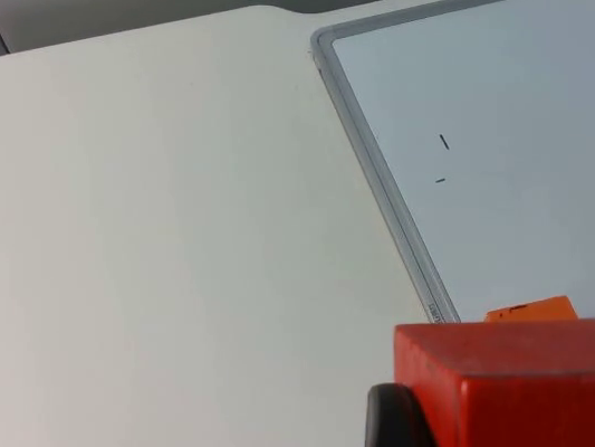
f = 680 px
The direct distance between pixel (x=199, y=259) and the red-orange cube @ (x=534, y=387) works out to 405 millimetres.
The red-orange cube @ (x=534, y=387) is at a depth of 97 millimetres.
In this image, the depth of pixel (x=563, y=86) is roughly 563 millimetres.
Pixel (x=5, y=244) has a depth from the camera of 501 millimetres.
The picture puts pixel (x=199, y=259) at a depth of 489 millimetres.
